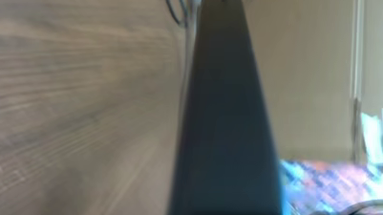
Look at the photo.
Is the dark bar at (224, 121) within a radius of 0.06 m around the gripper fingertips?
Yes.

